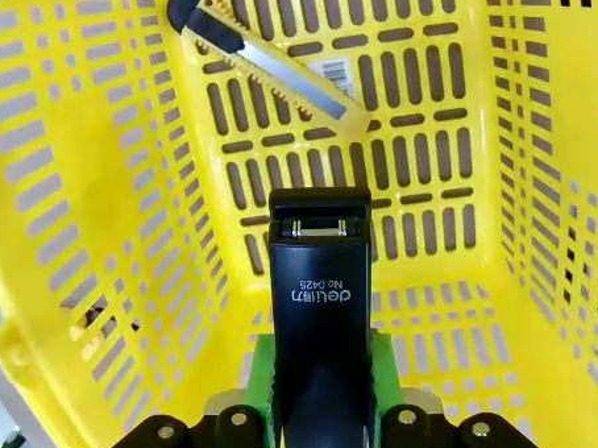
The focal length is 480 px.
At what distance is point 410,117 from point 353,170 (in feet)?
0.164

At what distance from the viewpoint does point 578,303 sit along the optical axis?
0.657ft

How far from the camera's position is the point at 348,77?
279 mm

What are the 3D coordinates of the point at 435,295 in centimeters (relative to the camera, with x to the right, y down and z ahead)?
(9.2, 4.9, 31.1)

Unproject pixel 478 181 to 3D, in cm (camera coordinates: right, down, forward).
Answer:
(11.8, -2.8, 29.9)

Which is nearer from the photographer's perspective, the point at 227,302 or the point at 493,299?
the point at 493,299

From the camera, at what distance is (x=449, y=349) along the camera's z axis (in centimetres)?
27.1

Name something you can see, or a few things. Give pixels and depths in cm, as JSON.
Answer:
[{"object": "yellow-and-black utility knife", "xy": [268, 61], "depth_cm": 26.6}, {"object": "basket floor", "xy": [95, 152], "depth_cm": 20.8}, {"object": "stapler", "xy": [318, 349], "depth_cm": 12.3}]

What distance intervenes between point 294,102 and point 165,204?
98mm

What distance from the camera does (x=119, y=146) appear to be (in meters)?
0.226

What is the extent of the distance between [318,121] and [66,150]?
155mm

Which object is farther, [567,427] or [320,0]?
[320,0]

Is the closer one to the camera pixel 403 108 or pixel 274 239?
pixel 274 239

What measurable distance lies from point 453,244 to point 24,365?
0.891 ft

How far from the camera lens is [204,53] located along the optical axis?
0.931 ft

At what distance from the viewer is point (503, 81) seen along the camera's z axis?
247mm

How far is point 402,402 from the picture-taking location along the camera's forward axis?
0.107 m

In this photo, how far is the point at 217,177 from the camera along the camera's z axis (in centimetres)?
31.6
